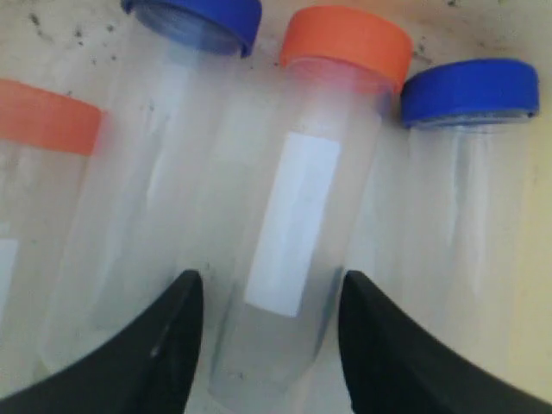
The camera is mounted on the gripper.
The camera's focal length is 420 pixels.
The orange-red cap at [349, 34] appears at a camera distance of 0.101 metres.
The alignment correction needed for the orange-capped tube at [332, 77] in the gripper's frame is 0.016 metres right and 0.061 metres up.
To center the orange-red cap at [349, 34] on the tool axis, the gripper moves 0.018 metres right and 0.071 metres up.
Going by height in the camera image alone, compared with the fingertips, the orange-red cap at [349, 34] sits higher.
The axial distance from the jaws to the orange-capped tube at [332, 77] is 0.015 metres.
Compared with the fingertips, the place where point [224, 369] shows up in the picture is lower.
